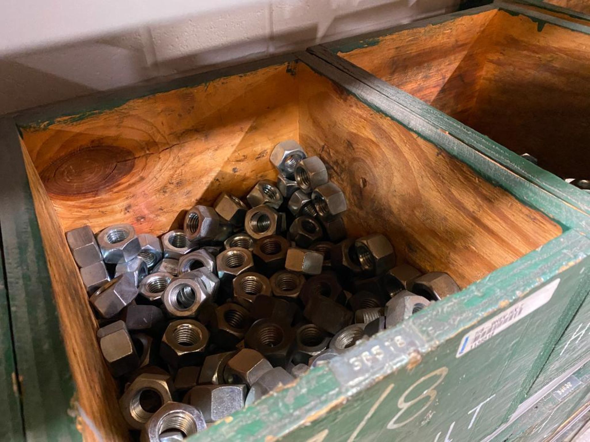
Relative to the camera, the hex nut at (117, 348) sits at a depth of 0.426 m.
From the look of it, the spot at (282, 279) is 0.524 m from the camera.
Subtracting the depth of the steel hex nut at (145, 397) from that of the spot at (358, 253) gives 0.089 m.
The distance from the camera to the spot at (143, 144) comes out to 0.504 m.
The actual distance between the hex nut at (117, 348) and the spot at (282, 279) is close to 0.154 m.
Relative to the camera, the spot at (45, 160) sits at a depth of 0.467 m.
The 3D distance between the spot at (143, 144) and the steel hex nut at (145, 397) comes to 0.202 m.
